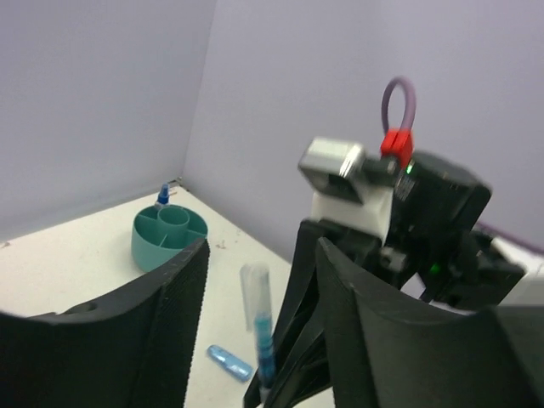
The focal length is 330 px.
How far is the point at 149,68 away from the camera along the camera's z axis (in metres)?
0.743

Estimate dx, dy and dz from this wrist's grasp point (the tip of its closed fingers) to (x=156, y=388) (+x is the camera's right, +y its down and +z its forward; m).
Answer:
(-0.023, 0.023, -0.062)

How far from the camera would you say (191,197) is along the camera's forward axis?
3.129ft

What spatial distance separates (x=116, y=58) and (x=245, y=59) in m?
0.298

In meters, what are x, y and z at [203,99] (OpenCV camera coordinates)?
(-0.205, -0.296, 0.919)

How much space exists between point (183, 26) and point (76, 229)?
518mm

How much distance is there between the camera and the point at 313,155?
0.214m

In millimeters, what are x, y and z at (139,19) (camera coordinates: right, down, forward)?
(-279, -379, 666)

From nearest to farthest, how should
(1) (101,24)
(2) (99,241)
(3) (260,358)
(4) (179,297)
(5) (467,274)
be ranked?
1. (4) (179,297)
2. (3) (260,358)
3. (5) (467,274)
4. (1) (101,24)
5. (2) (99,241)

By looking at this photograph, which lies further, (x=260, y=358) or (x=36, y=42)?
(x=36, y=42)

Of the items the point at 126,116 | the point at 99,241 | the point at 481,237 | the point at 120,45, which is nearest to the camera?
the point at 481,237

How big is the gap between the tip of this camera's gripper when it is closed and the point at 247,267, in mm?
652

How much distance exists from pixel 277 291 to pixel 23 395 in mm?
729

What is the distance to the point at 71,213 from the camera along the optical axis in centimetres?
75.6

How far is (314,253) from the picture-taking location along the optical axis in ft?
0.736

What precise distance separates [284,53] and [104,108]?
0.414 m

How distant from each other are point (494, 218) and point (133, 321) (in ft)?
2.353

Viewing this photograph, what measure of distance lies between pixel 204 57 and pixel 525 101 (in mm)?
718

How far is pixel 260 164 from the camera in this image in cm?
87.6

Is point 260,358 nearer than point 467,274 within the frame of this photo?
Yes

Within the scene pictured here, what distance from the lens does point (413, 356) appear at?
52 mm

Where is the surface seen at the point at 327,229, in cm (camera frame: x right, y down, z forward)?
(3.5, 1.6, 22.8)

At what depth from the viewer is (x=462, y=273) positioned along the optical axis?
0.952ft

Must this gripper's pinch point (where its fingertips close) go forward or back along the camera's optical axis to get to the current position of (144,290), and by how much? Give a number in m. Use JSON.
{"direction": "back", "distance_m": 0.059}

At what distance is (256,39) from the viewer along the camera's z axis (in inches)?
31.00

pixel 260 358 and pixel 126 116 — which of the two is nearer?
pixel 260 358

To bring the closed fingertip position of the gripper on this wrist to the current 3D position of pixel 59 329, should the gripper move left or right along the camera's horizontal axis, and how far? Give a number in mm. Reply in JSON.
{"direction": "left", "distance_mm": 24}
